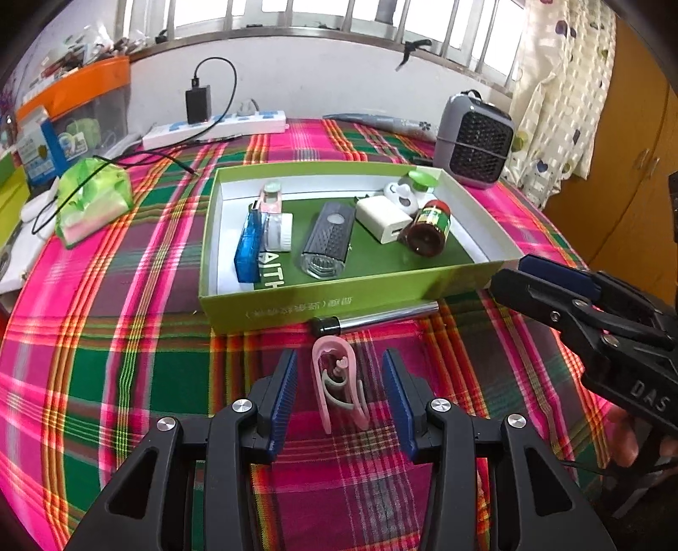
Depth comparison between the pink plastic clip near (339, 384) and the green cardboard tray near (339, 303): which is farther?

the green cardboard tray

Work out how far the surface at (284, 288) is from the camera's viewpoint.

12.3cm

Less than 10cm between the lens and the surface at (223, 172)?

no

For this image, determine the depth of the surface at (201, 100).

29.8cm

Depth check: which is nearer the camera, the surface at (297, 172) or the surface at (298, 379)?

the surface at (298, 379)

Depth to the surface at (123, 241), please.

17.5cm

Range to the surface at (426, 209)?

20.2cm

